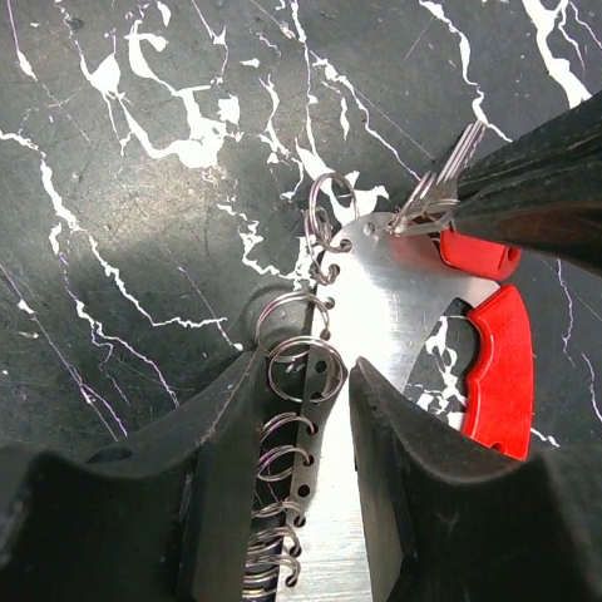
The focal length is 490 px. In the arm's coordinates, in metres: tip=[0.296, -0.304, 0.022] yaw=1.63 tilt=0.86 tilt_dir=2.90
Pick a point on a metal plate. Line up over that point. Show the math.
Metal plate: at (393, 289)
Where the gripper would land: (301, 365)
Gap right in the picture: about 0.030 m
Gap up in the picture: about 0.023 m
Picture right, in the arm's axes = (cos(yaw), sin(yaw)) = (cos(1.63), sin(1.63)) = (-0.059, 0.998)
Picture up, in the arm's axes = (-sin(yaw), cos(yaw)) = (-0.998, -0.059)
Move = gap right * picture right + gap up * picture up = 0.030 * (-0.059, 0.998) + 0.023 * (-0.998, -0.059) = (-0.025, 0.029) m
Goal = tip + move = (0.296, -0.304) + (-0.025, 0.029) = (0.271, -0.275) m
Distance to move = sqrt((-0.025)^2 + 0.029^2) = 0.038 m
Lined up already (within 0.02 m)? 0.038 >= 0.02, so no
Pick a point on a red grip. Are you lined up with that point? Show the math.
Red grip: at (499, 381)
Where the gripper would land: (301, 365)
Gap right in the picture: about 0.072 m
Gap up in the picture: about -0.009 m
Picture right, in the arm's axes = (cos(yaw), sin(yaw)) = (cos(1.63), sin(1.63)) = (-0.059, 0.998)
Picture up, in the arm's axes = (-sin(yaw), cos(yaw)) = (-0.998, -0.059)
Move = gap right * picture right + gap up * picture up = 0.072 * (-0.059, 0.998) + (-0.009) * (-0.998, -0.059) = (0.005, 0.072) m
Goal = tip + move = (0.296, -0.304) + (0.005, 0.072) = (0.301, -0.232) m
Distance to move = sqrt(0.005^2 + 0.072^2) = 0.072 m
Lined up (within 0.02 m)? 0.072 >= 0.02, so no
